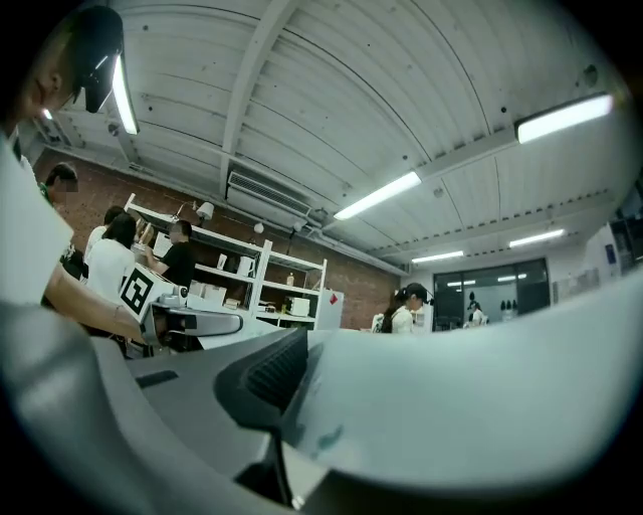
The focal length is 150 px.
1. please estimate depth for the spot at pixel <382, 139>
~1275 mm
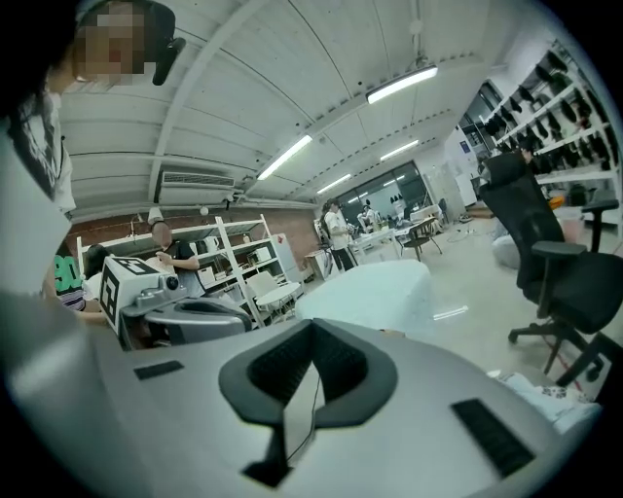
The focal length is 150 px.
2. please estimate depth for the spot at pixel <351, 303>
~548 mm
